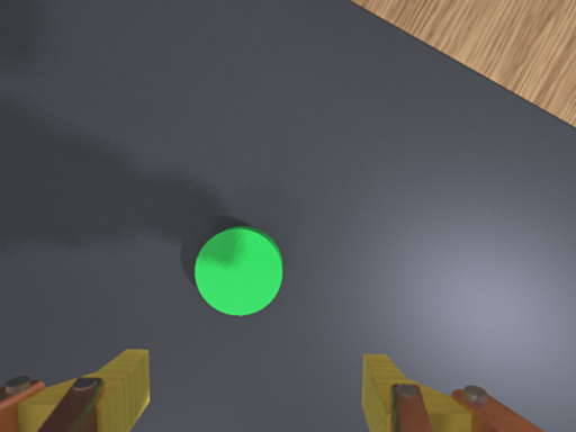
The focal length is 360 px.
Looking at this photo, what's the depth of the cap at (239, 270)?
~18.1 centimetres

Please give distance of the cap at (239, 270) from pixel (568, 128).
~19.0 centimetres

How far back from the lens is pixel (568, 128)?
~19.5 centimetres

